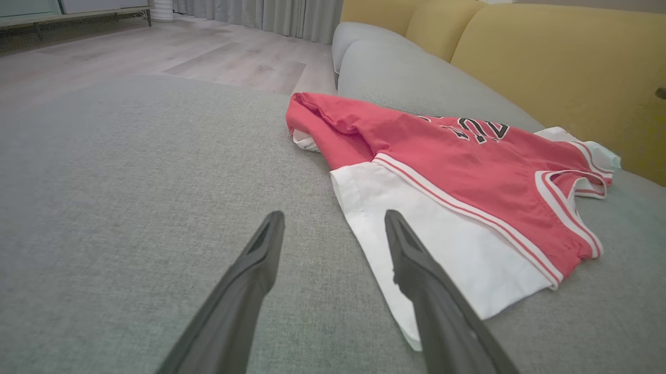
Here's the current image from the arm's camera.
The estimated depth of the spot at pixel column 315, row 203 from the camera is 193 millimeters.
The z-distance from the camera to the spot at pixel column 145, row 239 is 147 millimeters.
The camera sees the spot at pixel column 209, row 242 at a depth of 153 millimeters.
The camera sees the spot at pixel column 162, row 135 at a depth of 227 millimeters.
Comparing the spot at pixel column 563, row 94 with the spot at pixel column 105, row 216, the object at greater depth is the spot at pixel column 563, row 94.
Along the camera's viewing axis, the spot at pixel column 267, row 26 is 3150 millimeters out.
